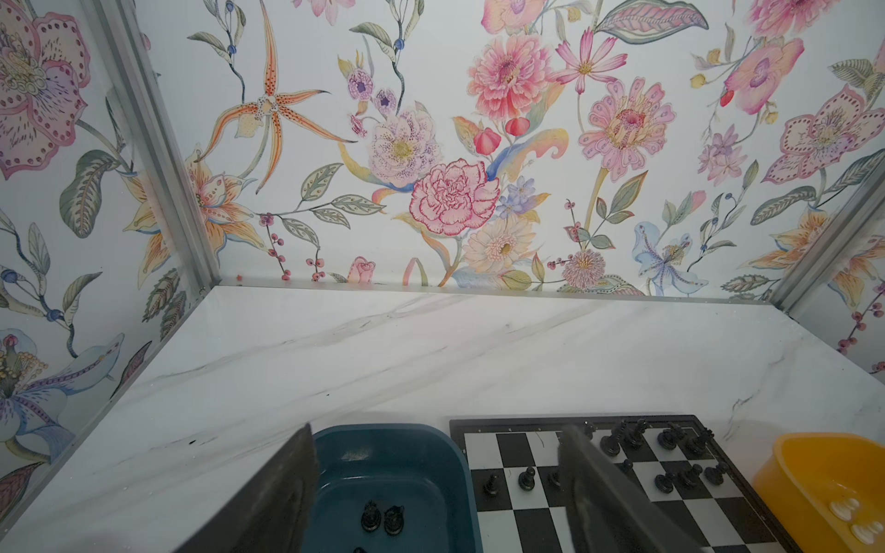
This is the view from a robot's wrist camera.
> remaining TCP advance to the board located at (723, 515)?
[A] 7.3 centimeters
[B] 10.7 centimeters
B
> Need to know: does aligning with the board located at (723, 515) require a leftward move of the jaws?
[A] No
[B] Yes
A
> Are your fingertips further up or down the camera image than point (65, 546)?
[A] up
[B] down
A
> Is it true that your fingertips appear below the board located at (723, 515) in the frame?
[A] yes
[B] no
B
